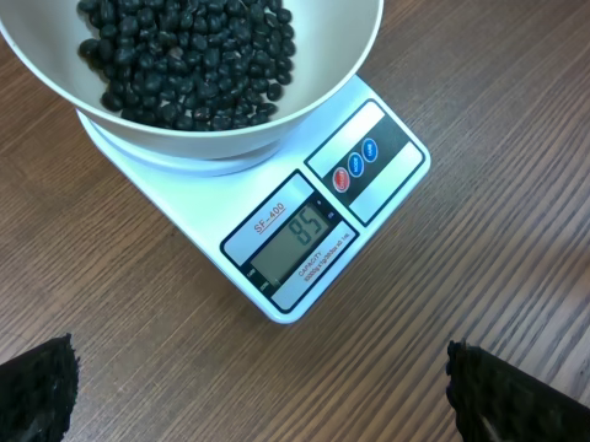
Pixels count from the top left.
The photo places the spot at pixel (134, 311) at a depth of 22.5 centimeters.
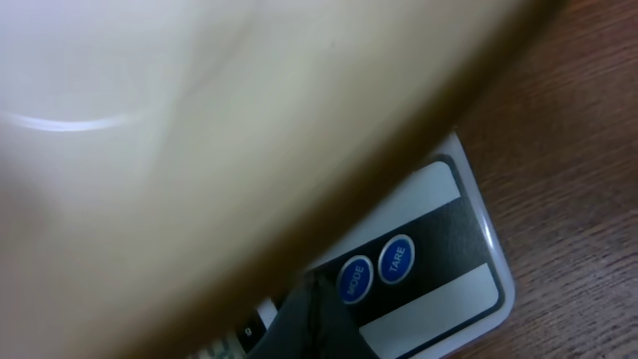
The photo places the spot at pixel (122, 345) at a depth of 11.0 centimeters.
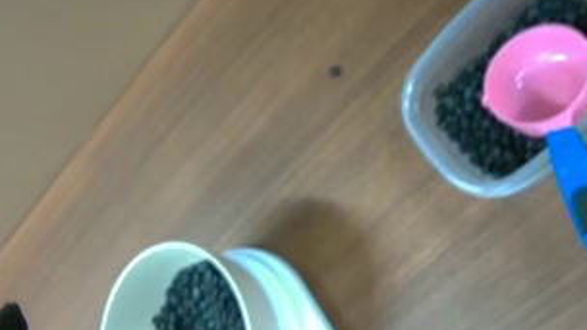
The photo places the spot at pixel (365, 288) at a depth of 52.6 centimeters.
